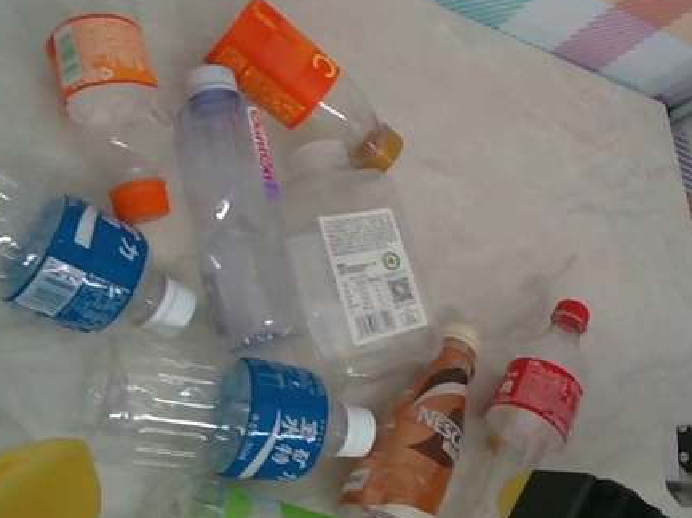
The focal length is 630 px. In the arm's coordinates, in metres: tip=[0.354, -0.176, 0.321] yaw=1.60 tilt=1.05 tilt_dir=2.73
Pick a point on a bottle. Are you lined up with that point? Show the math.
Bottle: at (393, 491)
Where the gripper would land, going straight down: (49, 516)
Error right in the image ~ 0.165 m
Error up in the image ~ 0.014 m
Image right, in the arm's axes = (cos(yaw), sin(yaw)) = (cos(1.60), sin(1.60)) = (-0.029, 1.000)
Image up, in the arm's axes = (-sin(yaw), cos(yaw)) = (-1.000, -0.029)
Move = error right * image right + error up * image up = 0.165 * (-0.029, 1.000) + 0.014 * (-1.000, -0.029) = (-0.019, 0.165) m
New position = tip + move = (0.354, -0.176) + (-0.019, 0.165) = (0.335, -0.011) m
Length of the move = sqrt((-0.019)**2 + 0.165**2) = 0.166 m
Lined up (within 0.02 m)? 0.166 >= 0.02, so no
